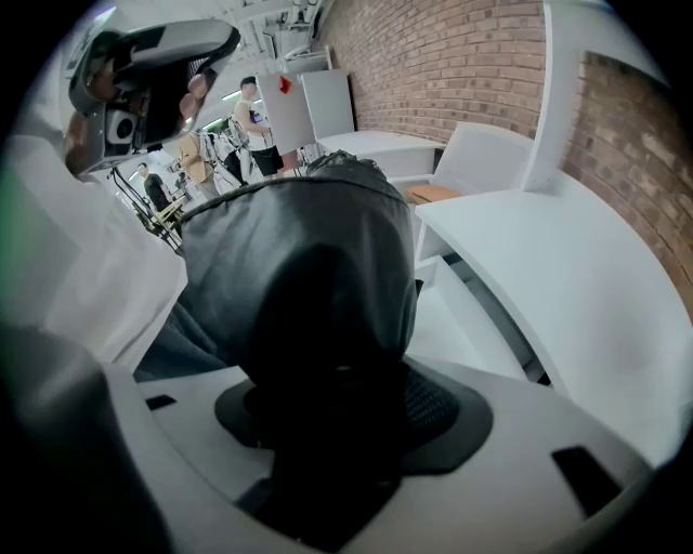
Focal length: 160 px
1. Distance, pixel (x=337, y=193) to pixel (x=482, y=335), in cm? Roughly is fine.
Close to 34 centimeters.
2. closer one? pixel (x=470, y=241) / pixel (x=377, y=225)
Pixel (x=377, y=225) is closest.
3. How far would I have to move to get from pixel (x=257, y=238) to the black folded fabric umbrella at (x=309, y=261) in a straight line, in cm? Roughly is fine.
I'd say 2 centimeters.
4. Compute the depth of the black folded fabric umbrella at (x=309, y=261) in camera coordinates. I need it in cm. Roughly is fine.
The depth is 6 centimeters.
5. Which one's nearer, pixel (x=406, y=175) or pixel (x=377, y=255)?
That's pixel (x=377, y=255).
